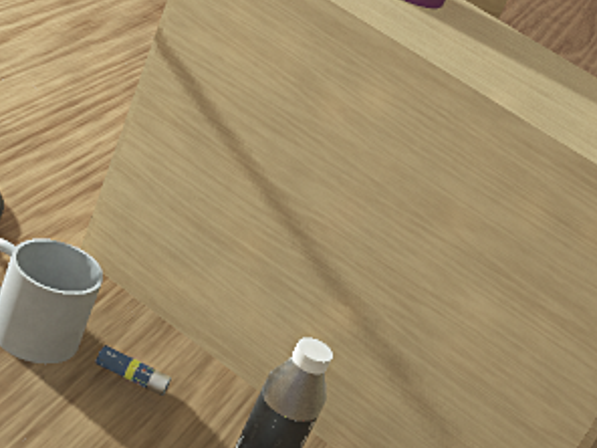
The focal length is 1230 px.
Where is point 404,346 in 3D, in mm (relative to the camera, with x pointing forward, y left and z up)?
(1048, -90, -104)

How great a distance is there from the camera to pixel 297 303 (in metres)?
1.097

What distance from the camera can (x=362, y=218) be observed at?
1.042 metres

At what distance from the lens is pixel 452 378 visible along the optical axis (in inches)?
40.55

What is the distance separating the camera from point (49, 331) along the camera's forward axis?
104.3cm

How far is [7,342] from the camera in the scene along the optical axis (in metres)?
1.053

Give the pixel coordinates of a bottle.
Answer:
(283, 416)

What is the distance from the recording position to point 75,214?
1.285 m

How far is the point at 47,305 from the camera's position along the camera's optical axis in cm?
102.9

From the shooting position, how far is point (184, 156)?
1.127 m

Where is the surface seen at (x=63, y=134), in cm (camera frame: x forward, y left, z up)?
(142.3, 26.8, 10.2)
